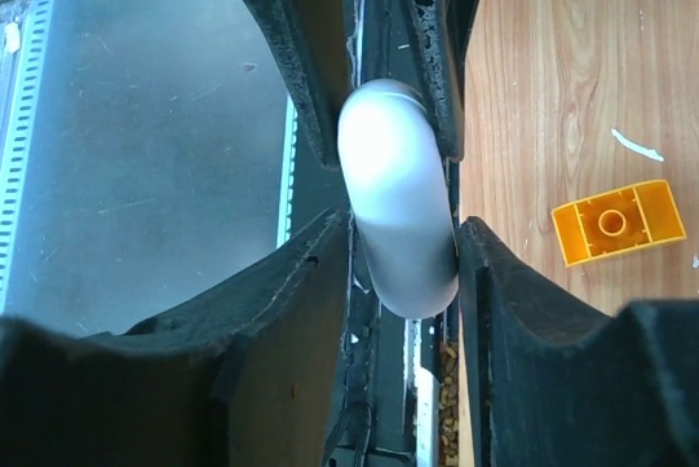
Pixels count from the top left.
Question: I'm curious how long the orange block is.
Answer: 62 millimeters.

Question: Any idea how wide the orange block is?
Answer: 32 millimeters.

